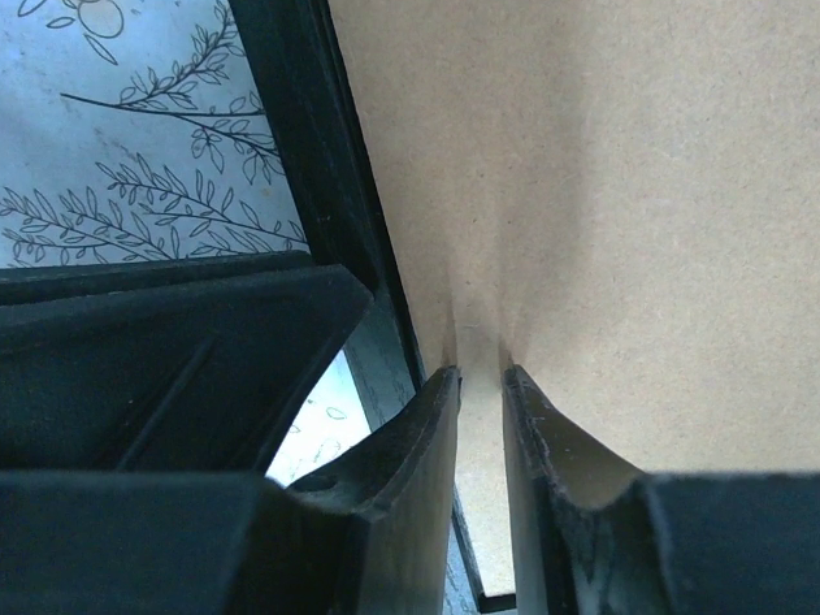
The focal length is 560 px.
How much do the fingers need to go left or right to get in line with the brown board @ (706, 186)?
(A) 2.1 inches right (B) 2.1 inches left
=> A
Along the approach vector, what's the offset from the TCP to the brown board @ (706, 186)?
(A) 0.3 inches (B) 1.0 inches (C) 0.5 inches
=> B
